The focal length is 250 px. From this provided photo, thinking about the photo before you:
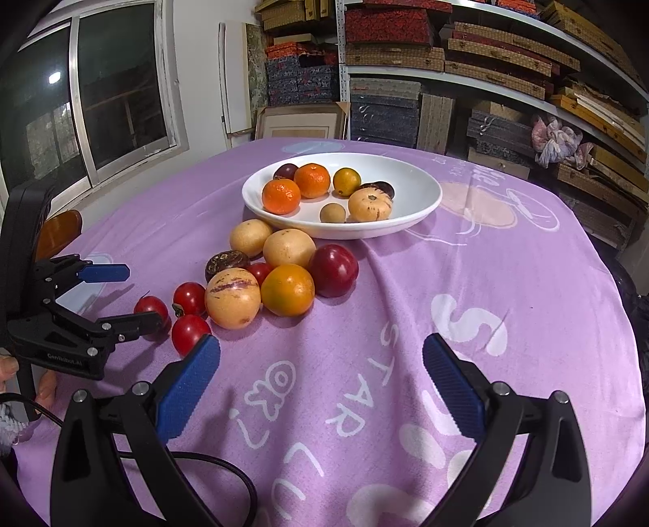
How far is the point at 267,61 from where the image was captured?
4.200ft

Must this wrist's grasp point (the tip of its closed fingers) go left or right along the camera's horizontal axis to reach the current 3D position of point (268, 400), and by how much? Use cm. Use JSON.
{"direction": "left", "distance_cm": 3.3}

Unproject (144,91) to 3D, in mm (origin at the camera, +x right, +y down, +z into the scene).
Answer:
(-1003, -1002, 876)

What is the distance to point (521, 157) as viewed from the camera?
0.845 m

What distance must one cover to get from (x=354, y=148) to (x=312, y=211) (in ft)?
1.221

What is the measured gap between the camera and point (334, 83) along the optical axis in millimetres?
1199

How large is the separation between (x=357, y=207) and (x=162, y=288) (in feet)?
0.709

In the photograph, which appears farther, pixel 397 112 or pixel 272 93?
pixel 272 93

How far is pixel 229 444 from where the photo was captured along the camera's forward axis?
113 mm

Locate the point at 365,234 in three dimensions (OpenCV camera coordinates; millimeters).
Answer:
(42, -31, 228)

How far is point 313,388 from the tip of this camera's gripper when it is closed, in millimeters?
38

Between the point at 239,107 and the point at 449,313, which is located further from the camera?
the point at 239,107

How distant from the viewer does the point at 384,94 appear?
108.0cm

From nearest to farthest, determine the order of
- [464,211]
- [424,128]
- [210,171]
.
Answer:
[464,211], [210,171], [424,128]

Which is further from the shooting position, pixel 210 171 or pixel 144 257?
pixel 210 171

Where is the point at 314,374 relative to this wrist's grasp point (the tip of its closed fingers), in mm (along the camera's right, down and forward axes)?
(-5, 31, 18)

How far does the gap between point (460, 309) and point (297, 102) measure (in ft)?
5.508

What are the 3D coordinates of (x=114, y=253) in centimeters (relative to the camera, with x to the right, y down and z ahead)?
(-30.6, -2.1, 27.8)

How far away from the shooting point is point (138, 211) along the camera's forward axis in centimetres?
38.5

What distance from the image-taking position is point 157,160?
1.090 meters

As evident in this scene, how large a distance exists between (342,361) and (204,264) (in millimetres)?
174

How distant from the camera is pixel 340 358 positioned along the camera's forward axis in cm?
15.7

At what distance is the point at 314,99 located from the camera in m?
1.327

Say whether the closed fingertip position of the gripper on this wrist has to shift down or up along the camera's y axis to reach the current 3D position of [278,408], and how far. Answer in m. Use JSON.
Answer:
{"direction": "down", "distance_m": 0.049}

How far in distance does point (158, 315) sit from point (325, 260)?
134 mm

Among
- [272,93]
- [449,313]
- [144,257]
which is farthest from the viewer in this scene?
[272,93]

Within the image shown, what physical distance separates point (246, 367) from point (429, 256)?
0.643 feet
